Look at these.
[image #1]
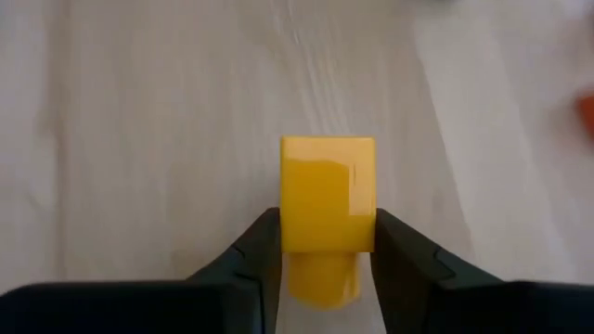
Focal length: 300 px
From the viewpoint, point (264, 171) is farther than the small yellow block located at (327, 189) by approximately 50 millimeters.
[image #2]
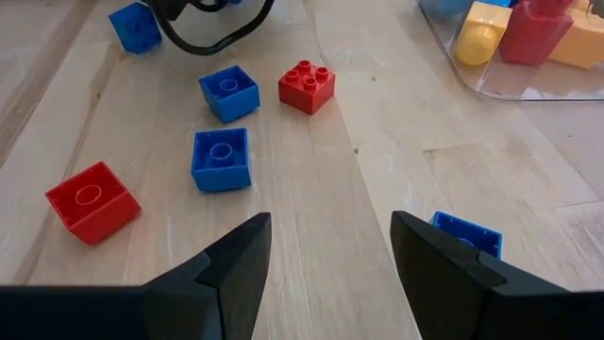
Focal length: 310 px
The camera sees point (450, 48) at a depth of 290 millimeters.
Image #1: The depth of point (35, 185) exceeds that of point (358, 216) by 43 millimeters.
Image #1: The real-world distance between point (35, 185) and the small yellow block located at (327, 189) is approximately 139 millimeters.
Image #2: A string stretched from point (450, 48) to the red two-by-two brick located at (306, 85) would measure 164 millimeters.
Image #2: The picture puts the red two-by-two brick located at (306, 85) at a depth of 221 millimeters.
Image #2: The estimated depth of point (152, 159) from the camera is 206 millimeters.
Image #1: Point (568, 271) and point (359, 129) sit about 119 millimeters from each other.
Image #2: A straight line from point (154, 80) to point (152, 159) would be 91 millimeters long.
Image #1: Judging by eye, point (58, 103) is 149 millimeters from the camera.
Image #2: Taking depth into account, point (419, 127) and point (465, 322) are 178 millimeters apart.
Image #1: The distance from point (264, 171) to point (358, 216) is 63 millimeters.
